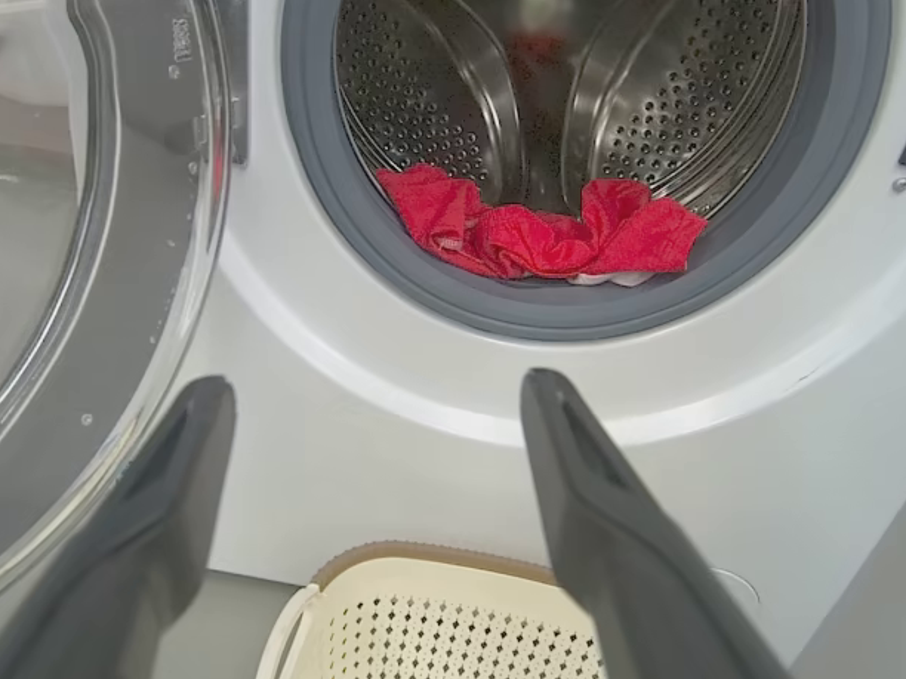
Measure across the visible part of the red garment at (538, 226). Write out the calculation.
Physical size ≈ 21.1 cm
Edge pixels: (400, 216), (695, 239)
Size in the image = √((695 − 400)² + (239 − 216)²) = 296 px
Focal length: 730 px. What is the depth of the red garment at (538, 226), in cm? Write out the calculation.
Distance from the camera = focal length × physical size ÷ size in the image = 730 × 21.1 ÷ 296 = 52.0 cm
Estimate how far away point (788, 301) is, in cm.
48.2
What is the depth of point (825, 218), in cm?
45.4
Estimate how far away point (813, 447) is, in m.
0.514
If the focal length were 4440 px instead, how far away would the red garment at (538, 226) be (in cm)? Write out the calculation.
Distance from the camera = focal length × physical size ÷ size in the image = 4440 × 21.1 ÷ 296 = 316.5 cm
